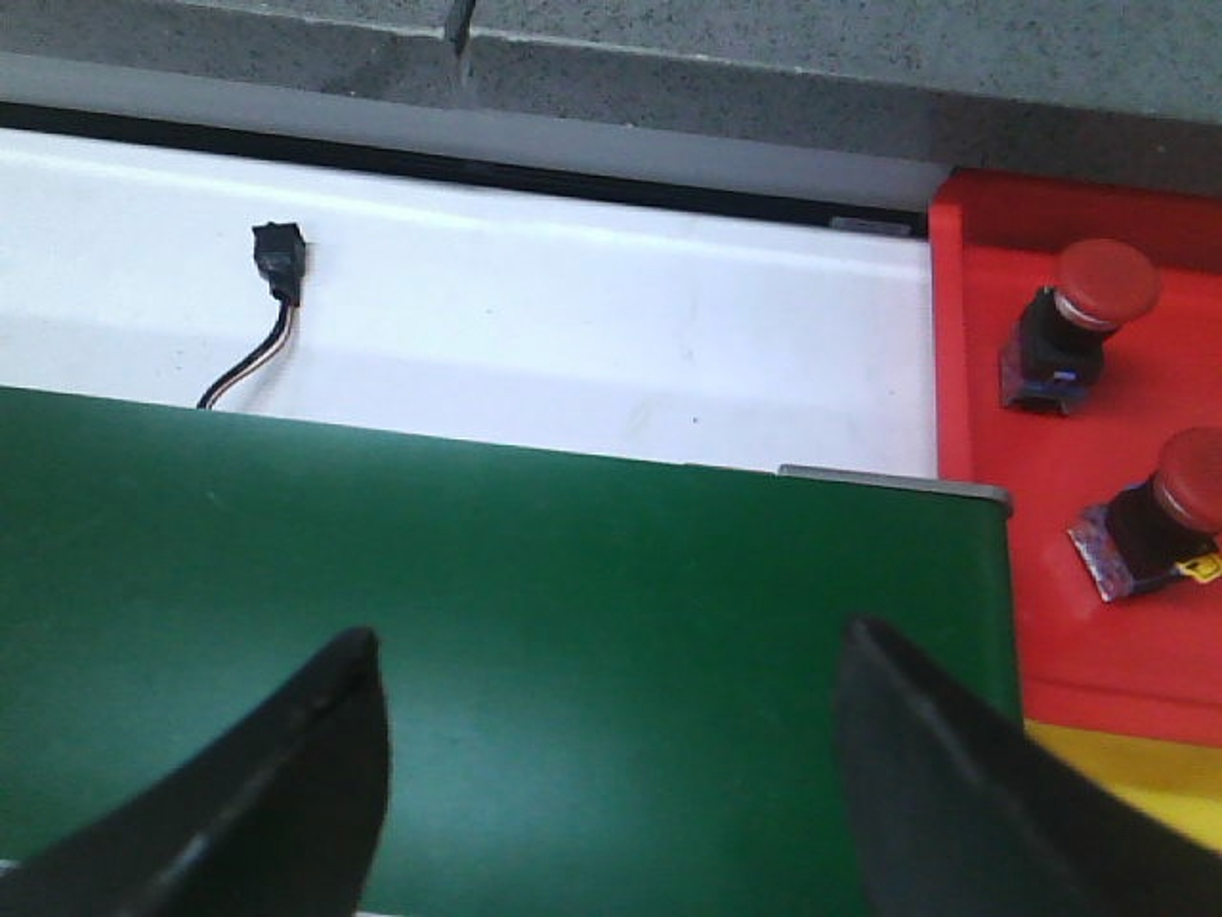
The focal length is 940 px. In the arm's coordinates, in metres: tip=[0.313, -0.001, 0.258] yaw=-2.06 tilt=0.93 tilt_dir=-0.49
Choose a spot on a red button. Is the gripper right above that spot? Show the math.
Red button: pixel (1110, 281)
Going straight down, the gripper lands at: (630, 887)
Gap right in the picture ~ 0.184 m
Gap up in the picture ~ 0.200 m
Picture right, in the arm's axes = (cos(yaw), sin(yaw)) = (cos(-2.06), sin(-2.06)) = (-0.470, -0.883)
Picture up, in the arm's axes = (-sin(yaw), cos(yaw)) = (0.883, -0.470)
Move = gap right * picture right + gap up * picture up = 0.184 * (-0.470, -0.883) + 0.200 * (0.883, -0.470) = (0.090, -0.256) m
Target = tip + move = (0.313, -0.001) + (0.090, -0.256) = (0.403, -0.257) m
Length of the move = sqrt(0.090**2 + (-0.256)**2) = 0.271 m
Lined up (within 0.02 m)? 0.271 >= 0.02, so no
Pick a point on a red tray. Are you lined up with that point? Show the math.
Red tray: pixel (1131, 667)
Going straight down, the gripper lands at: (630, 887)
Gap right in the picture ~ 0.189 m
Gap up in the picture ~ 0.080 m
Picture right, in the arm's axes = (cos(yaw), sin(yaw)) = (cos(-2.06), sin(-2.06)) = (-0.470, -0.883)
Picture up, in the arm's axes = (-sin(yaw), cos(yaw)) = (0.883, -0.470)
Move = gap right * picture right + gap up * picture up = 0.189 * (-0.470, -0.883) + 0.080 * (0.883, -0.470) = (-0.018, -0.204) m
Target = tip + move = (0.313, -0.001) + (-0.018, -0.204) = (0.295, -0.205) m
Length of the move = sqrt((-0.018)**2 + (-0.204)**2) = 0.205 m
Lined up (within 0.02 m)? 0.205 >= 0.02, so no
